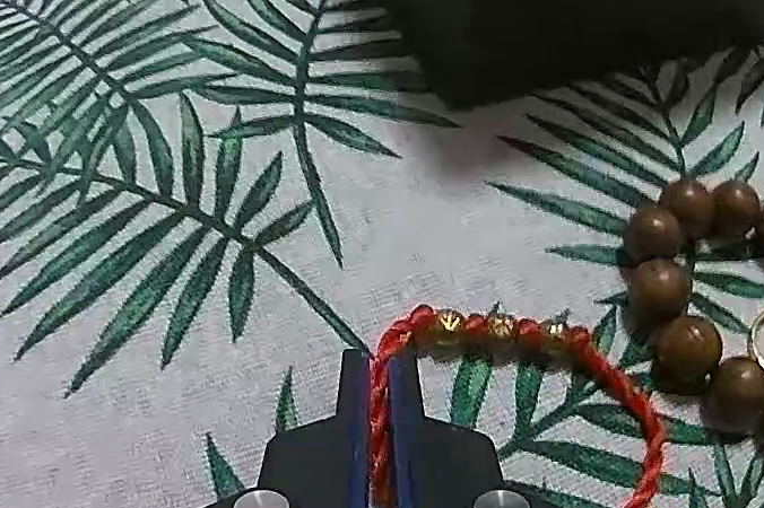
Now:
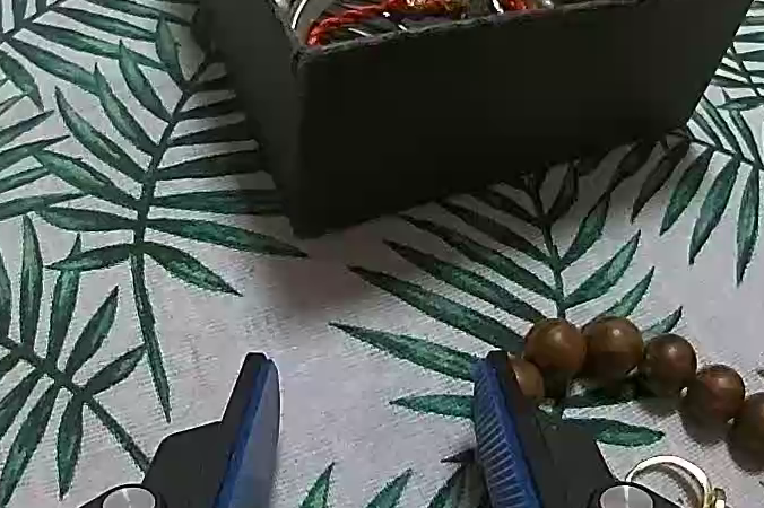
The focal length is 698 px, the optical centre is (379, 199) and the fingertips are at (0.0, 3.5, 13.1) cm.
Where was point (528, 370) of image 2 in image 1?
[668, 218]
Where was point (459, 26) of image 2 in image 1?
out of view
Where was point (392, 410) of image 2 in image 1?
[548, 257]
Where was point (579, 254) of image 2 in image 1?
[694, 136]
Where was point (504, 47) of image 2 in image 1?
out of view
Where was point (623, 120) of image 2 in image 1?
[729, 17]
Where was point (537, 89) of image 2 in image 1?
out of view
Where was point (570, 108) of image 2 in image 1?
[685, 4]
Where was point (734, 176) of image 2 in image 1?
out of view
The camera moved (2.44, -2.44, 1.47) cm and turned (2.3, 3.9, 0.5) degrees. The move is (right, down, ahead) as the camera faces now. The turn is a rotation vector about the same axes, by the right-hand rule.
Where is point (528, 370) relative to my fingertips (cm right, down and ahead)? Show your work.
In image 1: (668, 218)
Lens distortion: large, but it mostly cancels out here
Corrected for the turn = (668, 218) rotated by (-2.3, -3.9, -0.5) degrees = (615, 243)
Disparity in y = 243 - 370 = -127 px
Pixels from centre = 243 - 199 = 44 px
Depth = (focal length * move down - pixels from centre * move ahead) / disparity = (698 * (-2.44) - 44 * 1.47) / (-127) = (-1703.12 - 64.68) / (-127) = -1767.8 / (-127) = 13.9 cm
Right of the camera ≈ 3.1 cm
Down from the camera ≈ 3.5 cm
From the fingertips = (right, down, depth) - fingertips = (3.1, 3.5, 13.9) - (0.0, 3.5, 13.1) = (3.1, 0.0, 0.8) cm
If I closed now, would that point be between the fingertips? maybe
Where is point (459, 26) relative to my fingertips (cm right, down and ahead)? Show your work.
In image 1: out of view, so can't triangulate
Estimated depth ≈ 12.6 cm
Right of the camera = (x - centre x) * depth / focal length = (459 - 379) * 12.6 / 698 = 1.4 cm
Down from the camera = (y - centre y) * depth / focal length = (26 - 199) * 12.6 / 698 = -3.1 cm
From the fingertips = (right, down, depth) - fingertips = (1.4, -3.1, 12.6) - (0.0, 3.5, 13.1) = (1.4, -6.6, -0.5) cm
If I closed now, would that point be between the fingertips? no
